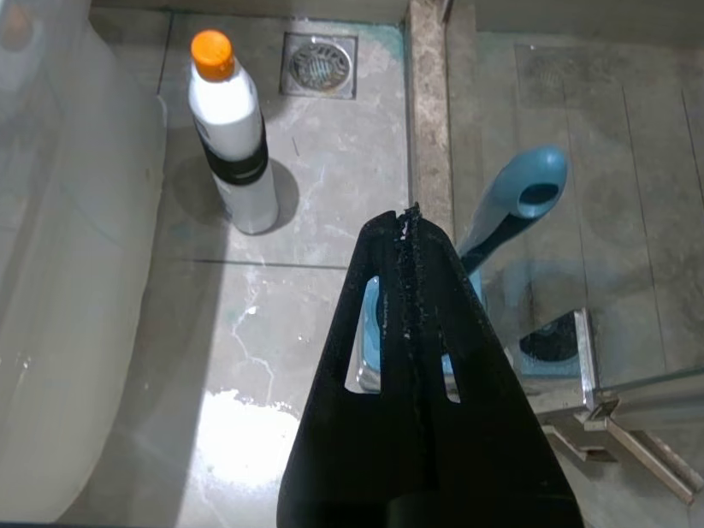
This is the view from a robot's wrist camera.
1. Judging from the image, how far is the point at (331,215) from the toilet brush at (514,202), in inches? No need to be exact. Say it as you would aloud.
Nineteen inches
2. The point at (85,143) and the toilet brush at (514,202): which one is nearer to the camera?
The toilet brush at (514,202)
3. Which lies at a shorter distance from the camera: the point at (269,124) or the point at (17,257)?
The point at (17,257)
